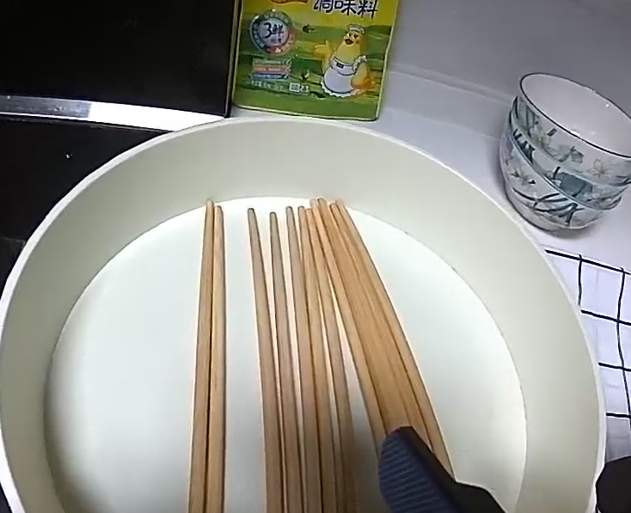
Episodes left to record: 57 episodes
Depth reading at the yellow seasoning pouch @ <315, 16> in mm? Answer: 391 mm
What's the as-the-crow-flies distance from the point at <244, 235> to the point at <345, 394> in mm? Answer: 112 mm
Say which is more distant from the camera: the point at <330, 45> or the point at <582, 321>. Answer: the point at <330, 45>
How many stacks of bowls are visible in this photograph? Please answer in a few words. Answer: One stack.
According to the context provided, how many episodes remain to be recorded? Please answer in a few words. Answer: 57 episodes
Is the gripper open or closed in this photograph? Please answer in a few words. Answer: The gripper is open.
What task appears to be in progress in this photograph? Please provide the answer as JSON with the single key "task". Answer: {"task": "arranging or picking up chopsticks in a round pan"}
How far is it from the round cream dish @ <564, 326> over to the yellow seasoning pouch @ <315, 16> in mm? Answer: 287 mm
